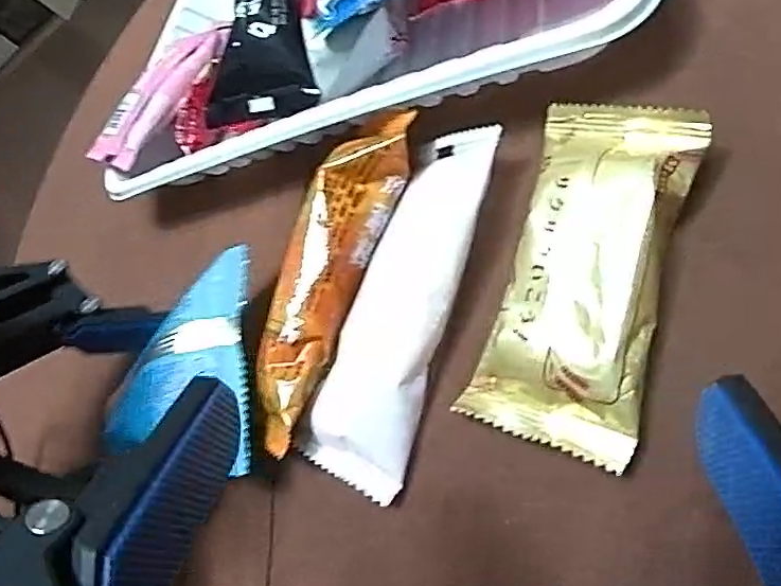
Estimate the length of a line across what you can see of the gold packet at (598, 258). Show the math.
Actual size ≈ 9.9 cm
Edge pixels: (540, 441), (647, 107)
Size in the image = √((647 − 540)² + (441 − 107)²) = 351 px
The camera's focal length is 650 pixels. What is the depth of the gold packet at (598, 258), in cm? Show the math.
Distance = focal length × actual size / size in the image = 650 × 9.9 / 351 = 18.3 cm
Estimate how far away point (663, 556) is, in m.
0.135
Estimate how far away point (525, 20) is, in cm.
24.3
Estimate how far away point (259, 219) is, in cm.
26.7
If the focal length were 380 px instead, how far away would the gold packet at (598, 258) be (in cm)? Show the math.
Distance = focal length × actual size / size in the image = 380 × 9.9 / 351 = 10.7 cm
